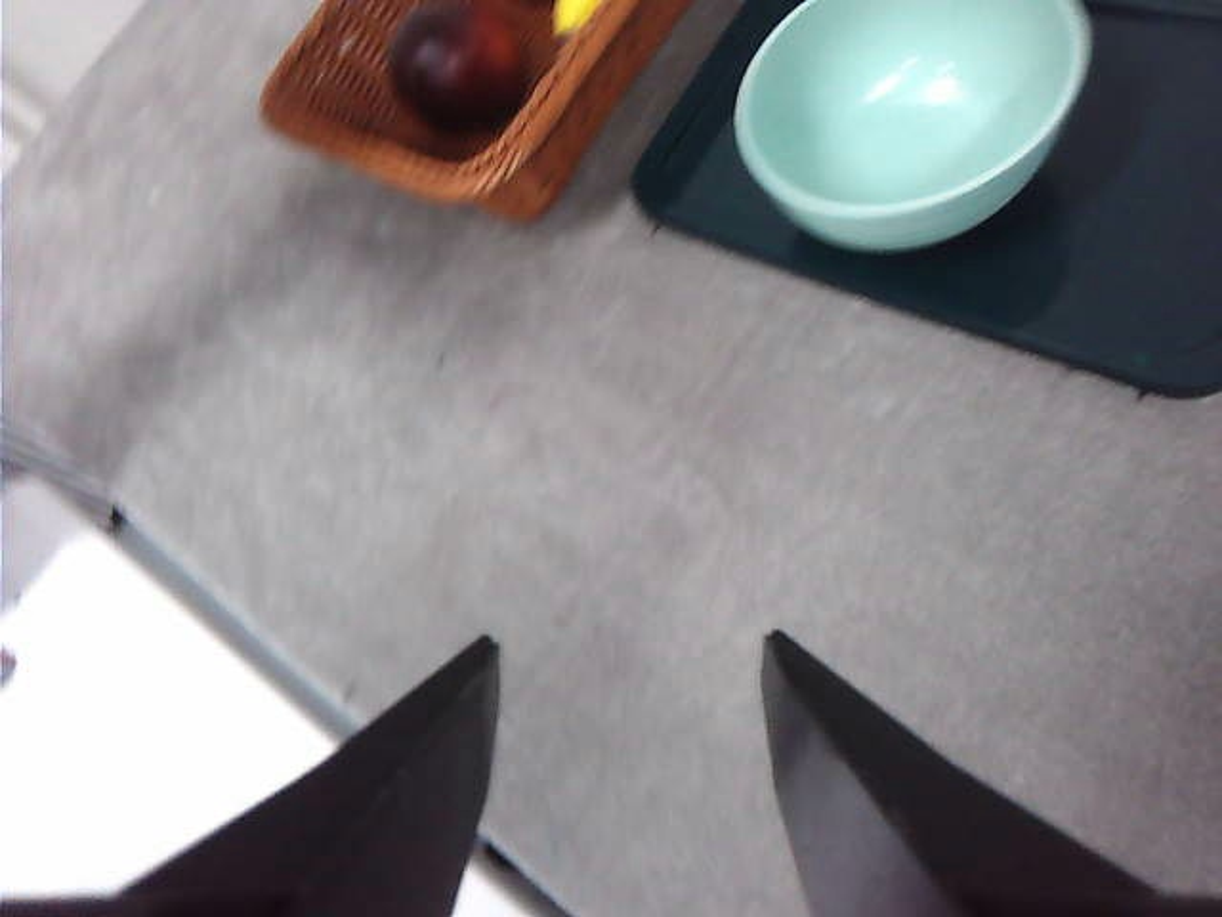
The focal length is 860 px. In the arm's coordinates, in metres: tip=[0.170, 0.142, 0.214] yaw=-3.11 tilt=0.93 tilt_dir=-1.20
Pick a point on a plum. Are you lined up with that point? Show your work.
Plum: at (461, 63)
Where the gripper would land if lowered vertically: (870, 805)
Error right in the picture ≈ -0.141 m
Error up in the picture ≈ 0.334 m
Picture right, in the arm's axes = (cos(yaw), sin(yaw)) = (cos(-3.11), sin(-3.11)) = (-1.000, -0.032)
Picture up, in the arm's axes = (-sin(yaw), cos(yaw)) = (0.032, -1.000)
Move = error right × picture right + error up × picture up = -0.141 × (-1.000, -0.032) + 0.334 × (0.032, -1.000) = (0.152, -0.329) m
Target = tip + move = (0.170, 0.142) + (0.152, -0.329) = (0.322, -0.187) m
Distance to move = √(0.152² + (-0.329)²) = 0.362 m
Lined up (within 0.02 m)? 0.362 ≥ 0.02, so no
